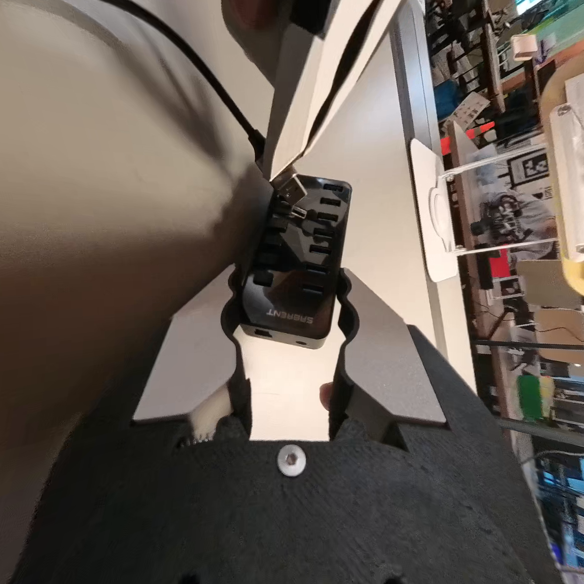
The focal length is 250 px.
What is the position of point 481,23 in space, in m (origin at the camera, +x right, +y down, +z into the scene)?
(2.078, -2.940, 2.681)

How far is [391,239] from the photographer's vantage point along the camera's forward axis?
30.6cm

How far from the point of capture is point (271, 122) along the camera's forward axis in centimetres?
11.4

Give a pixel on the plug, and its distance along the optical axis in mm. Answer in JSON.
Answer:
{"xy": [290, 188], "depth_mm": 144}

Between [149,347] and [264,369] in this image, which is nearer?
[149,347]

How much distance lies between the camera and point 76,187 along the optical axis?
105 millimetres

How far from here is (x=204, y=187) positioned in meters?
0.145

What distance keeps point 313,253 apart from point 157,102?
115 mm

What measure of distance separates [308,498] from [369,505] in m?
0.011

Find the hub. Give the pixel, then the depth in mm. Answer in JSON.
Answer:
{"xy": [297, 252], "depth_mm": 139}

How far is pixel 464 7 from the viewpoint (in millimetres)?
2578

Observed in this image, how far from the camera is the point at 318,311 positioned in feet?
0.407

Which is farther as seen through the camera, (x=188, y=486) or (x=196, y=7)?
(x=196, y=7)

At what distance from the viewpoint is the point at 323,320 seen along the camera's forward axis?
12.3 centimetres

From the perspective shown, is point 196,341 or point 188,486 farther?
point 196,341

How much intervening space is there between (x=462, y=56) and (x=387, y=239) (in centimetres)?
606.7

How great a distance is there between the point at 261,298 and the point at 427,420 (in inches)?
3.40

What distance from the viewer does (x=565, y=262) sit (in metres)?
0.350

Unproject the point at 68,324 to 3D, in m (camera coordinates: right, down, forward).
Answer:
(-0.091, 0.013, 0.100)

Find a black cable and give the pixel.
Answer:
(202, 72)
